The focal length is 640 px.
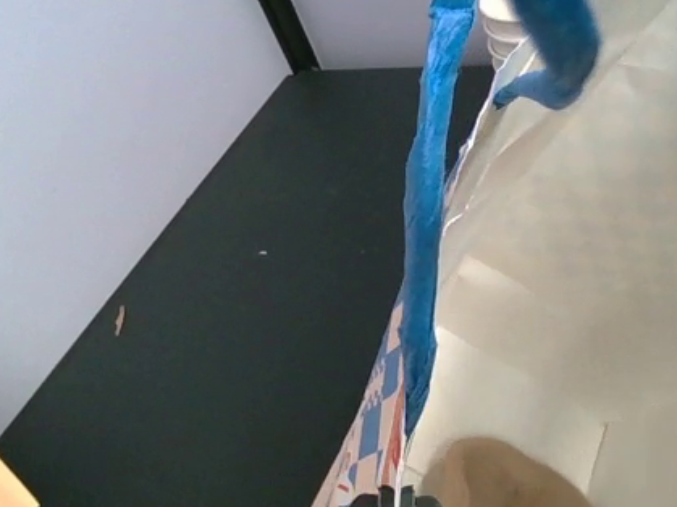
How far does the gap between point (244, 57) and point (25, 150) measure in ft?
1.058

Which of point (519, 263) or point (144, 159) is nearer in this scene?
point (519, 263)

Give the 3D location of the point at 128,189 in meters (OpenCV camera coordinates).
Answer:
(-0.228, -0.068, 0.723)

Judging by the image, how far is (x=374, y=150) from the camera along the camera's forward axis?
699mm

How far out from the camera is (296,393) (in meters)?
0.514

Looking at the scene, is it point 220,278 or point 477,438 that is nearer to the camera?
point 477,438

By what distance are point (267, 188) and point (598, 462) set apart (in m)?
0.486

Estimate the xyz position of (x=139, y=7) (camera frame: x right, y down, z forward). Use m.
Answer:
(-0.209, -0.259, 0.713)

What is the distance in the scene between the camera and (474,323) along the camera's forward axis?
0.364m

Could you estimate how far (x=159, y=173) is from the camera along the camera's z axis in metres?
0.756

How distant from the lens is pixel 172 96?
2.487 feet

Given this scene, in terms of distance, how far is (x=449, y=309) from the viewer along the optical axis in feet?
1.184

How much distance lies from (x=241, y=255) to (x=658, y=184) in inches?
18.48

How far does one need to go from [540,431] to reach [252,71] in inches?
25.67

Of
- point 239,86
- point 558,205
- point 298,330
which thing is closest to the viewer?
point 558,205

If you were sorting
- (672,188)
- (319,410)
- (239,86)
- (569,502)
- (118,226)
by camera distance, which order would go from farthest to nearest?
1. (239,86)
2. (118,226)
3. (319,410)
4. (569,502)
5. (672,188)

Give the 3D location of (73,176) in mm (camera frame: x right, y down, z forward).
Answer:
(-265, -75, 669)

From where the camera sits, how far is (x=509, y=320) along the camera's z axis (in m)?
0.357

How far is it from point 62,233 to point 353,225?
29.4cm

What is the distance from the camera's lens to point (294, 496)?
44.9 centimetres

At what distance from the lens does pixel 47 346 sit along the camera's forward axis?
662mm

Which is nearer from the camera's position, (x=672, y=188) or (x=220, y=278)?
(x=672, y=188)

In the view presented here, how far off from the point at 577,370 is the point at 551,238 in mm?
97
